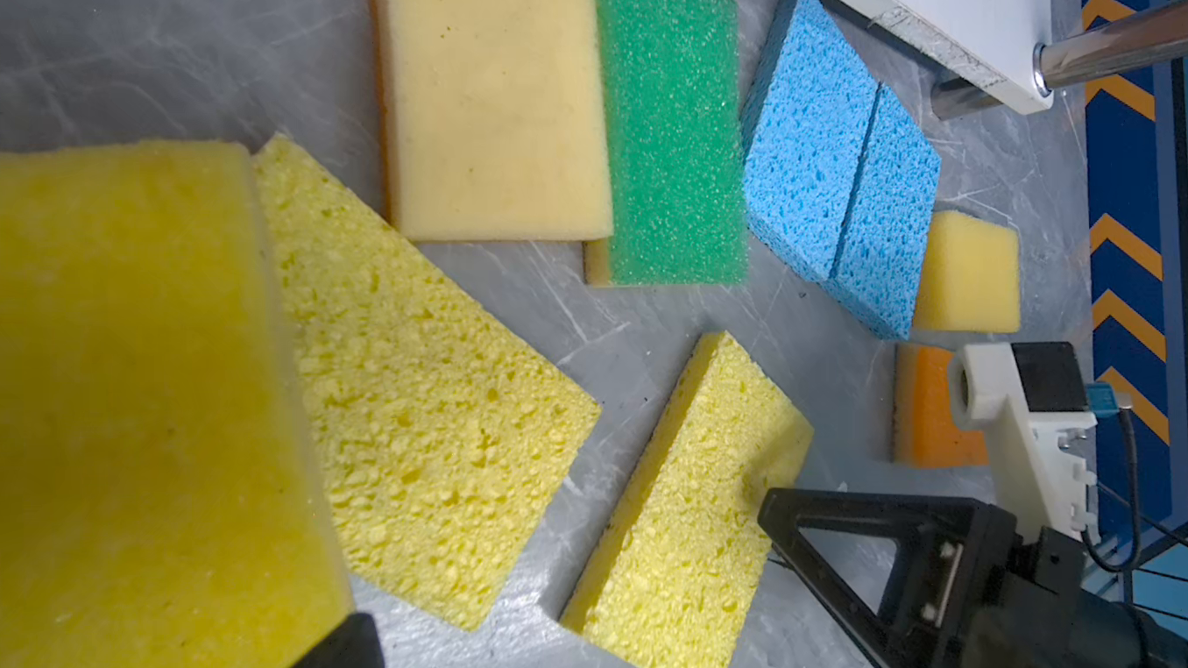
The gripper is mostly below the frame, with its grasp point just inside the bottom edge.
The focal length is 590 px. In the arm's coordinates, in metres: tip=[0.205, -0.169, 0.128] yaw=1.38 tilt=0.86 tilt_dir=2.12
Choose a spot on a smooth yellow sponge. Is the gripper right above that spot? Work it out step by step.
Smooth yellow sponge: pixel (64, 449)
Going straight down, the gripper lands at: (438, 518)
Offset right in the image ≈ -0.075 m
Offset up in the image ≈ 0.027 m
Image right, in the arm's axes = (cos(yaw), sin(yaw)) = (cos(1.38), sin(1.38)) = (0.190, 0.982)
Image up, in the arm's axes = (-sin(yaw), cos(yaw)) = (-0.982, 0.190)
Move = offset right * image right + offset up * image up = -0.075 * (0.190, 0.982) + 0.027 * (-0.982, 0.190) = (-0.041, -0.069) m
New position = tip + move = (0.205, -0.169) + (-0.041, -0.069) = (0.164, -0.238) m
Length of the move = sqrt((-0.041)^2 + (-0.069)^2) = 0.080 m
Lined up (within 0.02 m)? 0.080 >= 0.02, so no
